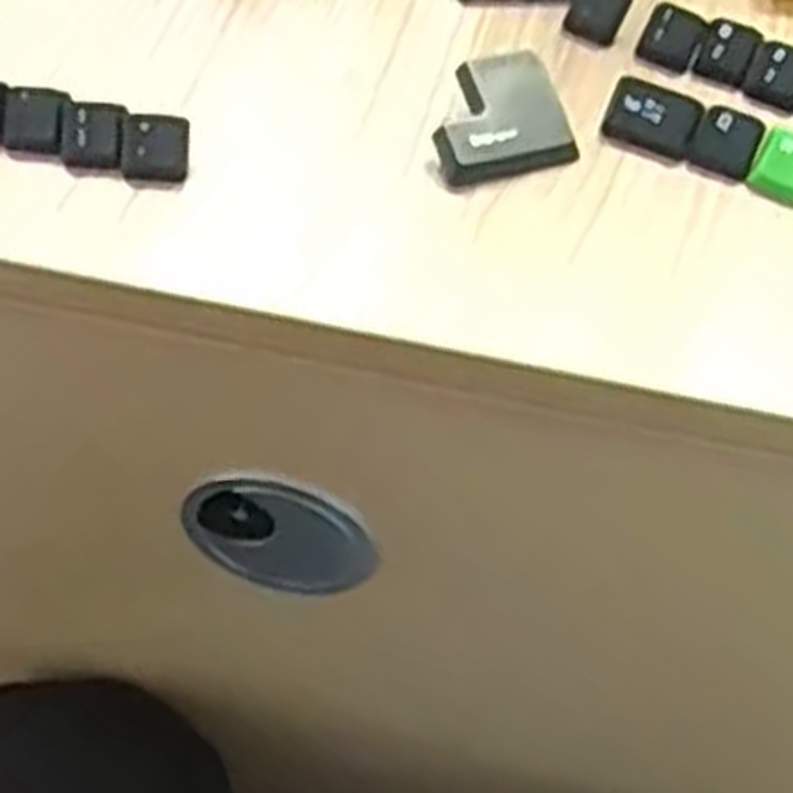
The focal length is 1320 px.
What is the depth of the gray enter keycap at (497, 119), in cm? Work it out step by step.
Edges: (432, 141), (564, 109)
Real size ≈ 3.9 cm
Size in pixels = sqrt((564 - 432)^2 + (141 - 109)^2) = 136 px
Distance = focal length * real size / size in pixels = 1320 * 3.9 / 136 = 37.9 cm
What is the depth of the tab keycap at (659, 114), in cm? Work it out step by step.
Edges: (609, 103), (694, 133)
Real size ≈ 2.6 cm
Size in pixels = sqrt((694 - 609)^2 + (133 - 103)^2) = 90 px
Distance = focal length * real size / size in pixels = 1320 * 2.6 / 90 = 38.1 cm
